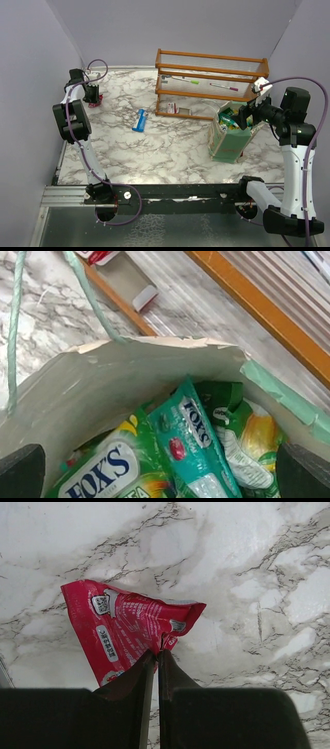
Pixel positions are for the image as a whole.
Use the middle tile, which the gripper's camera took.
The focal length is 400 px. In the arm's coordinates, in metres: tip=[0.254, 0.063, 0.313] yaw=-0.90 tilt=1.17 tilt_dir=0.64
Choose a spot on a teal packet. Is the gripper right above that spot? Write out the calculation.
Teal packet: at (202, 456)
Going straight down, the gripper lands at: (152, 481)
Offset right in the picture ≈ 0.039 m
Offset up in the picture ≈ 0.022 m
Picture right, in the arm's axes = (cos(yaw), sin(yaw)) = (cos(-0.90), sin(-0.90)) = (0.622, -0.783)
Picture up, in the arm's axes = (-sin(yaw), cos(yaw)) = (0.783, 0.622)
Move = offset right · picture right + offset up · picture up = 0.039 · (0.622, -0.783) + 0.022 · (0.783, 0.622) = (0.041, -0.017) m
New position = tip + move = (0.254, 0.063) + (0.041, -0.017) = (0.295, 0.046) m
Distance to move = √(0.041² + (-0.017)²) = 0.044 m
Lined up (within 0.02 m)? 0.044 ≥ 0.02, so no
